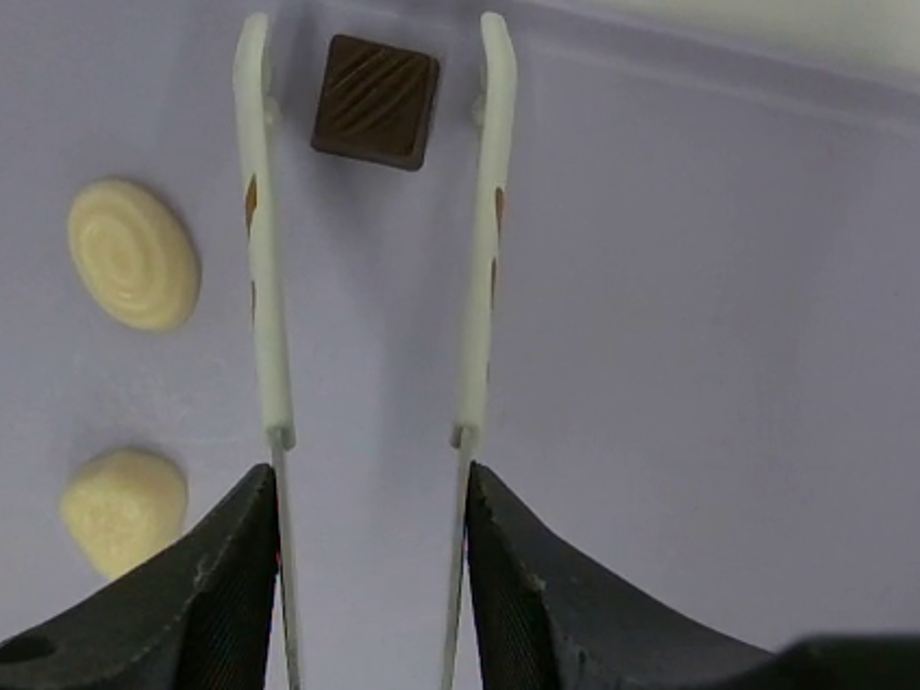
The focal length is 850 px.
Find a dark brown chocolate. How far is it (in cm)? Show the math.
Location: (379, 103)
Edges: (365, 160), (387, 47)
Apparent size = sqrt((387 - 365)^2 + (160 - 47)^2) = 115 px
Physical size: about 2.5 cm
Distance from the camera = focal length * physical size / apparent size = 850 * 2.5 / 115 = 18.5 cm
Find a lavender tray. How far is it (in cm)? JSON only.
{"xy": [734, 325], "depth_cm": 21.2}
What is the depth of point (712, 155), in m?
0.205
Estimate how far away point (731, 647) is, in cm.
7.7
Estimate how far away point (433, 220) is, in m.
0.210
